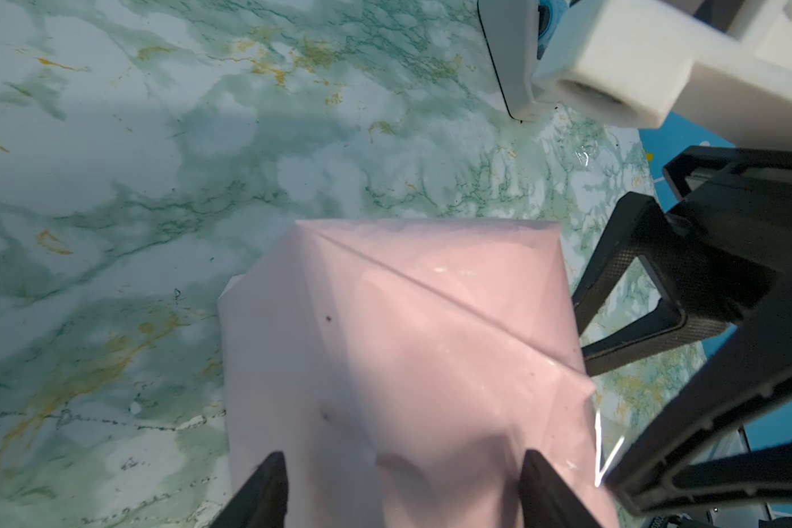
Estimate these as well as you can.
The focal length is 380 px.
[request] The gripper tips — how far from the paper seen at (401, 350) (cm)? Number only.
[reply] 3.6
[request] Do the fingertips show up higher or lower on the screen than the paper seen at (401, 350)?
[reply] lower
